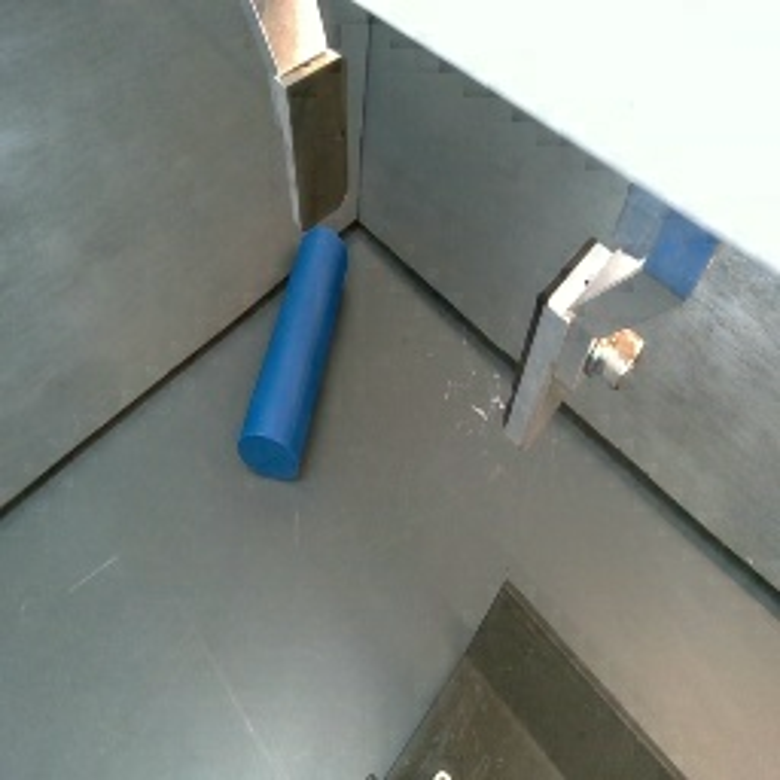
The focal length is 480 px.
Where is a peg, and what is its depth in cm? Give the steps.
Location: (294, 358)
Edges: (269, 345), (328, 360)
Size in the image = sqrt((328 - 269)**2 + (360 - 345)**2) = 61 px
Actual size ~ 4.2 cm
Depth = focal length * actual size / size in the image = 480 * 4.2 / 61 = 33.0 cm
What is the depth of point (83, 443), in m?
0.332
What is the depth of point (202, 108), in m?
0.355
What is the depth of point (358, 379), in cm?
35.9
